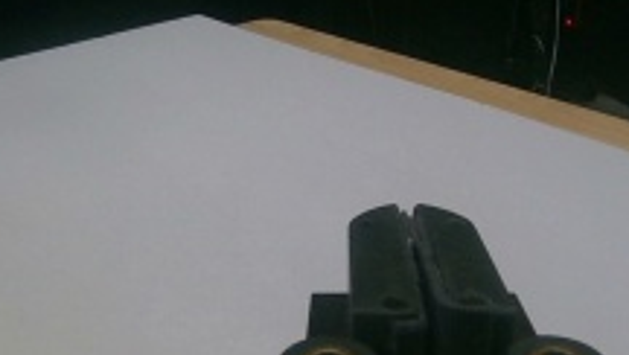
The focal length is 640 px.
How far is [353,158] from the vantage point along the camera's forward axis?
42.5 centimetres

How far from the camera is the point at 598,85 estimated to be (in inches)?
85.93

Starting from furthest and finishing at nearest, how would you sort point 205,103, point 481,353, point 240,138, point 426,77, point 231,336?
point 426,77 > point 205,103 > point 240,138 > point 231,336 > point 481,353

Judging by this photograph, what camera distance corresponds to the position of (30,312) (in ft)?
0.944

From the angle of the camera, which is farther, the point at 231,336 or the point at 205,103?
the point at 205,103

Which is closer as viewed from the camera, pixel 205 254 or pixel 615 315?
pixel 615 315

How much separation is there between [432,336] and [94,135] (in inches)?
16.88

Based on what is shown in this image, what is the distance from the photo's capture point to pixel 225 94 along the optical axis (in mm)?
536

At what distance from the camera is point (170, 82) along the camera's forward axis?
0.561 m

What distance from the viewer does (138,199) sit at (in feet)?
1.247

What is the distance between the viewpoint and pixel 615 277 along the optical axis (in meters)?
0.307

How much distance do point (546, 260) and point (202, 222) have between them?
186 mm

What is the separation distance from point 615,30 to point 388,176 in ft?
6.555

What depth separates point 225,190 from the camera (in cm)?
38.9

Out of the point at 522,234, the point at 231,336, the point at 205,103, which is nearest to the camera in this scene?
the point at 231,336

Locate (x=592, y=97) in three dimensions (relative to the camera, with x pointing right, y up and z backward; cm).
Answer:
(97.9, 28.1, -221.1)

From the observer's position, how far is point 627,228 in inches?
13.66

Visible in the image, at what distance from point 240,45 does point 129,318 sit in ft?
1.406

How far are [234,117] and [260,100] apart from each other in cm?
3.8

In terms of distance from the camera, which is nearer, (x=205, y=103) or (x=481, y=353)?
(x=481, y=353)

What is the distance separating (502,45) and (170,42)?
1299mm

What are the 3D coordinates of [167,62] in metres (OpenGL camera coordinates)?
(-0.140, 0.109, -0.618)

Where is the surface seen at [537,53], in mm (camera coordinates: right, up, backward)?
(685, 379, -1945)
